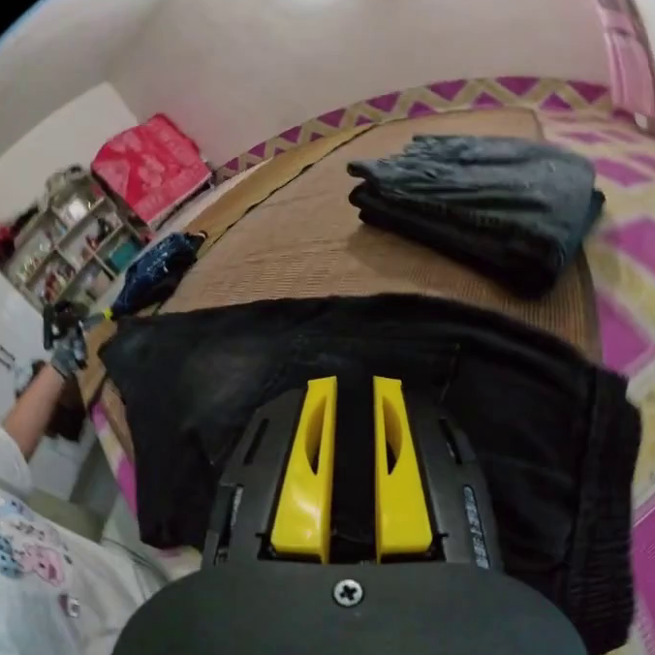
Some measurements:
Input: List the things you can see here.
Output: A black gripper with yellow fingers, a dark garment, a stack of folded clothes, a dark blue patterned cloth, a brown mat, a red bag-like item, a shelf of small items, and part of a person with a gloved hand.
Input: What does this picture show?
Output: A gripper with yellow fingers is held over a dark garment laid out on a brown mat, with folded clothes nearby.
Input: Tell me the distance from the viewpoint to the jeans at <509, 393>. Reply in plain English.
Output: It's about 16.7 centimeters away.
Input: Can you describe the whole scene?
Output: Clothes are spread out and stacked on a brown mat, which lies over a surface with a pink, yellow and white pattern. A black gripper with yellow fingers points at a dark garment in front, while a person in a light printed top reaches in from the left with a gloved hand and another gripper-like device. A red bag-like item and a shelf full of small objects are in the background against pale walls.
Input: Let me know whether the spot at <148, 180> is farther from the camera than 100 centimeters.
Output: Yes
Input: please estimate depth for the spot at <582, 381>
Reply in plain English.
Output: It's about 13.4 centimeters away.
Input: What's nearer the camera in this picture, the spot at <398, 244> or the spot at <534, 301>? Reply in plain English.
Output: The spot at <534, 301> is closer.
